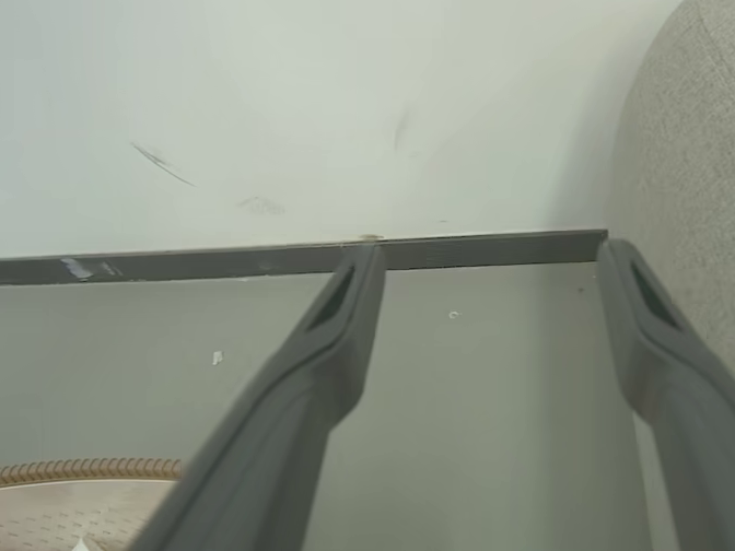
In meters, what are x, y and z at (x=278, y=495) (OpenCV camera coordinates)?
(-0.010, 0.026, 0.069)

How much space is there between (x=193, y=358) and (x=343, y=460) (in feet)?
0.72

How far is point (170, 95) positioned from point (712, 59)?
17.35 inches

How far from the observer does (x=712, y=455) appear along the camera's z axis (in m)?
0.06

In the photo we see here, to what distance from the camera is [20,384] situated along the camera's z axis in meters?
0.66

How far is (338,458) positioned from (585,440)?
0.699 ft

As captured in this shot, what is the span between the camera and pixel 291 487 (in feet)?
0.24

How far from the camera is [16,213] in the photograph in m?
0.68

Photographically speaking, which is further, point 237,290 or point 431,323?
point 237,290

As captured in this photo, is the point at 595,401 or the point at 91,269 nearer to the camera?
the point at 595,401

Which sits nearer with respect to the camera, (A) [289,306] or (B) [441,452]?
(B) [441,452]

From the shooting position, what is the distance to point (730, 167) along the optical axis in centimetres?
17.7

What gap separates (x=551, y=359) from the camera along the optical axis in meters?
0.49

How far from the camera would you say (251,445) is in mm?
73

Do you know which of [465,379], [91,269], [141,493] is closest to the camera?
[141,493]

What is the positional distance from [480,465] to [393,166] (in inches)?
10.87

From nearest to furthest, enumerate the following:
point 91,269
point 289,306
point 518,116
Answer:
point 518,116 < point 289,306 < point 91,269

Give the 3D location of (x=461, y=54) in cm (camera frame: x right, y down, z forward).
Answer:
(7.2, -17.2, 40.3)

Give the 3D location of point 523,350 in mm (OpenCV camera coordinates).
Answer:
(151, 73, 510)

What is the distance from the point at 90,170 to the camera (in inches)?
23.63

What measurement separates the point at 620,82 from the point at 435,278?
28.6cm

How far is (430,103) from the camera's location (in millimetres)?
446

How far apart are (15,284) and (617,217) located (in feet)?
2.53
